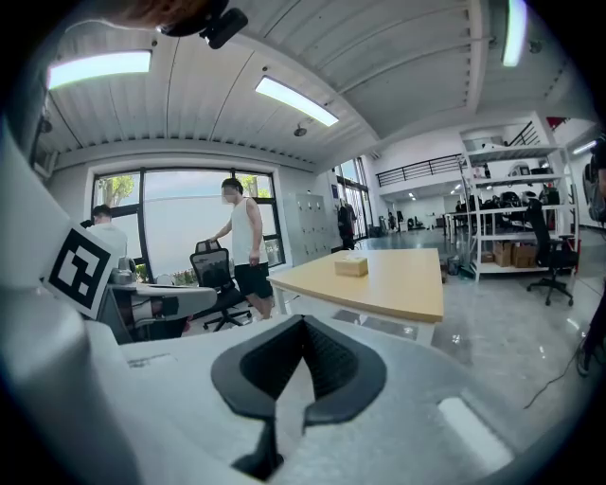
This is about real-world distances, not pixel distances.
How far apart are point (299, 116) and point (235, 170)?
155.5cm

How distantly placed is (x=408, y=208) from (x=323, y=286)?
17.794 feet

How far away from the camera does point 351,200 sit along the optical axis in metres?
4.907

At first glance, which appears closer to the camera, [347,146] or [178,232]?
[178,232]

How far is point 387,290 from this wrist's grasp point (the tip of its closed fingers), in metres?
0.549

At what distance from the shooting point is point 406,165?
381.8 cm

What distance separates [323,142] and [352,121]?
74.3 centimetres

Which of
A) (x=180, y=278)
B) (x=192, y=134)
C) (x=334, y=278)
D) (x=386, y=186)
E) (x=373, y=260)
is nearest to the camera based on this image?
(x=334, y=278)

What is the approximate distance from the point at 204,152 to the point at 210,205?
894 mm

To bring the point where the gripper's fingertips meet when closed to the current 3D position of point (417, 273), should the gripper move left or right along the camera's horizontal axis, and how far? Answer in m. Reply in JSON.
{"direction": "right", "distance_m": 0.564}

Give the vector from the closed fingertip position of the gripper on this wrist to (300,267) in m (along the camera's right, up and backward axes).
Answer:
(-0.027, -0.143, -1.017)

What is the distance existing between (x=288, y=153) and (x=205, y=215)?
206.9 cm

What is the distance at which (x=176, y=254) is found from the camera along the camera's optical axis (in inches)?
71.57

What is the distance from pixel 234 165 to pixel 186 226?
138.4cm

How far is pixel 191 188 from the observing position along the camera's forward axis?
1956 millimetres

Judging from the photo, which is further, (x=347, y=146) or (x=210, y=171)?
(x=347, y=146)

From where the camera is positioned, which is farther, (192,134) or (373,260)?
(192,134)

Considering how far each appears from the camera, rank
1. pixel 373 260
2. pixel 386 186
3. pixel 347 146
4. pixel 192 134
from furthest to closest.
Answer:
pixel 386 186 > pixel 347 146 > pixel 192 134 > pixel 373 260

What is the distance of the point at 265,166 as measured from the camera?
8.645 feet

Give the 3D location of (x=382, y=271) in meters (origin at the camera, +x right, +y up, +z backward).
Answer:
(0.433, -0.159, -0.738)

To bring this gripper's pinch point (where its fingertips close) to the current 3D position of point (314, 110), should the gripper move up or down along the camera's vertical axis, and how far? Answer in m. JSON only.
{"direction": "up", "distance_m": 1.615}

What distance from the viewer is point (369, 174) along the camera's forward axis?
477.3cm

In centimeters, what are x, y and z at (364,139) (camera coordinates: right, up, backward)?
(118.5, 207.3, -237.9)

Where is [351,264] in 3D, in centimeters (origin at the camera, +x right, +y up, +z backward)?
(24.1, -11.2, -71.2)

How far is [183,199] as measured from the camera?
187.3cm

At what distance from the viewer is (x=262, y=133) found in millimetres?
1957

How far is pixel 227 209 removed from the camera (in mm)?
2406
